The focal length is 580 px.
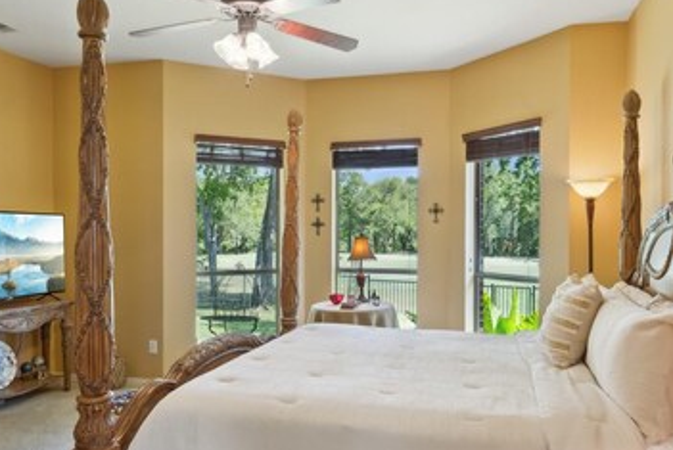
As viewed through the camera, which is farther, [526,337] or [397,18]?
[397,18]

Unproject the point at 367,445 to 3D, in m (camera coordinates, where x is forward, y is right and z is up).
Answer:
(1.82, 0.10, -0.69)

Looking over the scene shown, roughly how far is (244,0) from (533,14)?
209 cm

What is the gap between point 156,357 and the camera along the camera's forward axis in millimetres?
5025

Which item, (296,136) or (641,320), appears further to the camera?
(296,136)

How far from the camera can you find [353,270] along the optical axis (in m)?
5.61

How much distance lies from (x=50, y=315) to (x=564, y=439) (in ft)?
13.7

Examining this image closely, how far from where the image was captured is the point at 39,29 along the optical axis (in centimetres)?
433

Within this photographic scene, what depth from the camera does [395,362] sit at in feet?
8.43

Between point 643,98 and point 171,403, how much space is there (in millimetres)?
3163

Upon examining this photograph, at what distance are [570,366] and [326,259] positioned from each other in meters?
3.38

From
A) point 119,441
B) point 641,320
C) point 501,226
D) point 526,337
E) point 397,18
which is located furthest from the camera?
point 501,226

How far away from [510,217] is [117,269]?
335 centimetres

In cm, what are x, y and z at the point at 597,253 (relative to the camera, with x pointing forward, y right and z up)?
(389, 180, -20)

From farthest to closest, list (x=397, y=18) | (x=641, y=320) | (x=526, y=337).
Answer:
(x=397, y=18) > (x=526, y=337) > (x=641, y=320)

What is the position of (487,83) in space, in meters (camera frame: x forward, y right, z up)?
(4.76, 1.27, 1.18)

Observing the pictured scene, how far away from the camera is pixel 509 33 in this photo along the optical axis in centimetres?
418

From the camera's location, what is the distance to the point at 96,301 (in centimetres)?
209

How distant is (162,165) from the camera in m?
5.01

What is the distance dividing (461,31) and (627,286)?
89.2 inches

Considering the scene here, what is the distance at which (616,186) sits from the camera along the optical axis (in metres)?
3.85

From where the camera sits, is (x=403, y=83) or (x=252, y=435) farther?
(x=403, y=83)

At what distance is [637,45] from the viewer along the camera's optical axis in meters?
3.61
